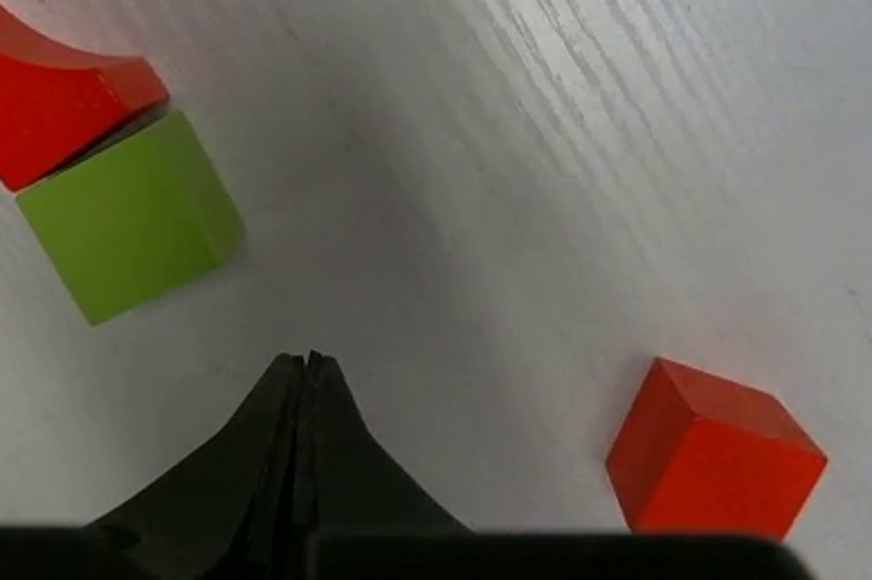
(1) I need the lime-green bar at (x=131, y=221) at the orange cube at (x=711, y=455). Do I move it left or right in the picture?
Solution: Right
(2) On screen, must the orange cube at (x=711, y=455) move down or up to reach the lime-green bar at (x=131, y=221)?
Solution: Up
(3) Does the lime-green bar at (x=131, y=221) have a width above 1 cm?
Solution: Yep
